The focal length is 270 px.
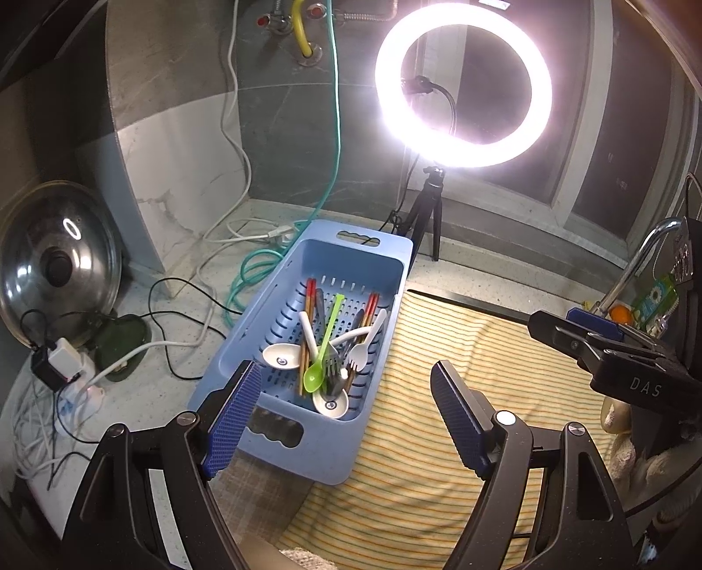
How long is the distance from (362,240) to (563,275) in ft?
1.524

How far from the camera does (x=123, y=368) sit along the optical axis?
31.2cm

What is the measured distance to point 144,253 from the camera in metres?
0.396

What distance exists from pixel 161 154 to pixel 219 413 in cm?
44.1

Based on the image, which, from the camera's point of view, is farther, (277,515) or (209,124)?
(209,124)

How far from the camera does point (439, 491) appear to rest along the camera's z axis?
8.61 inches

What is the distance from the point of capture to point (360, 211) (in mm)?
550

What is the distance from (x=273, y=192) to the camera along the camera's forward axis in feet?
1.905

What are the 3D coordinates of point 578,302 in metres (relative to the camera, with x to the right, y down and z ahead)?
(0.564, 0.026, 0.476)

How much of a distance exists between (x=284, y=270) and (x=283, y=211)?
26.1 cm

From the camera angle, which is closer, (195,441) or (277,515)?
(195,441)

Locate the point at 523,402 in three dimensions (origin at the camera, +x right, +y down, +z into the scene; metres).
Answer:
(0.245, 0.153, 0.291)

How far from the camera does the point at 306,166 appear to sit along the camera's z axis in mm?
510

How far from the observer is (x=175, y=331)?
38.5 centimetres

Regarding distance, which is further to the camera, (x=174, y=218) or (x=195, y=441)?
(x=174, y=218)

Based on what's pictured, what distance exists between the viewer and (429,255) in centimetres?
55.2

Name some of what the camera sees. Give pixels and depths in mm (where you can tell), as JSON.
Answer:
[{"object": "white power strip", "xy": [73, 373]}, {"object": "metal fork", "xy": [334, 373], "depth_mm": 325}, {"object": "blue basket", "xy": [381, 257], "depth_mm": 413}, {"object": "white plastic fork", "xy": [366, 346], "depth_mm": 367}, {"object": "bright ring light", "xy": [462, 86]}, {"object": "green spoon", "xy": [322, 346], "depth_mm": 353}]

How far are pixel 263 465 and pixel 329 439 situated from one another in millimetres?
106
